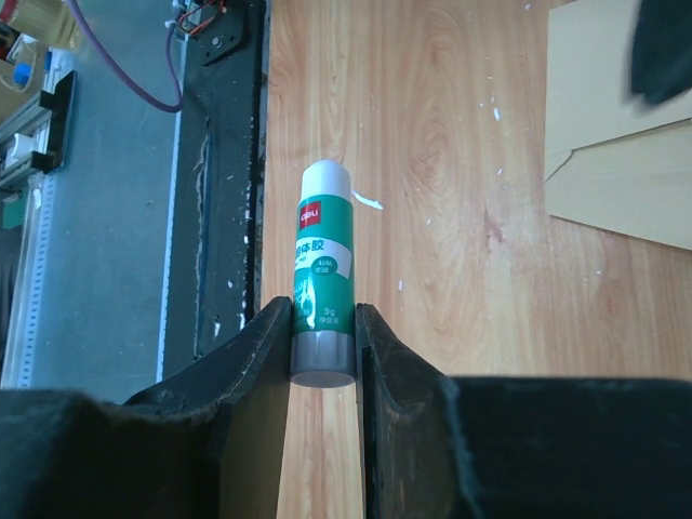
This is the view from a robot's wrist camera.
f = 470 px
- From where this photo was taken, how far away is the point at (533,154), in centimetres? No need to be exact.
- Looks like 27 cm.
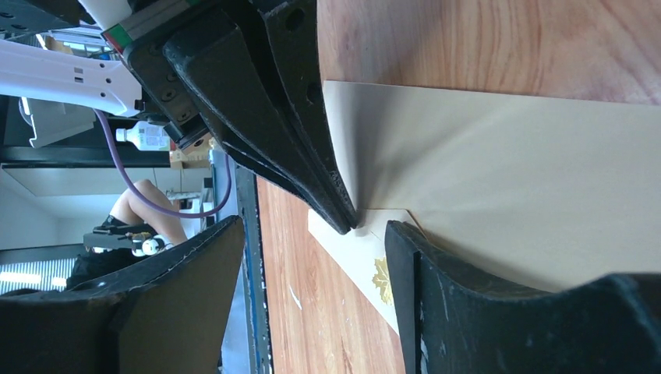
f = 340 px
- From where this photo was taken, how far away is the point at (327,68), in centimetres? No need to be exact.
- Looks like 22 cm.
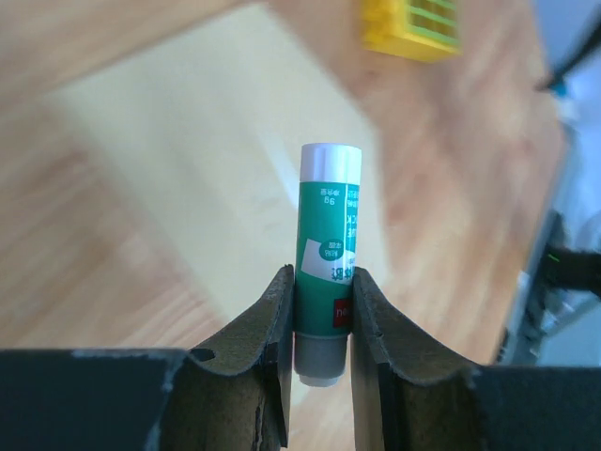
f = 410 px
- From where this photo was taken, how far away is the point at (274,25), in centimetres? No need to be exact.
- Looks like 25 cm.
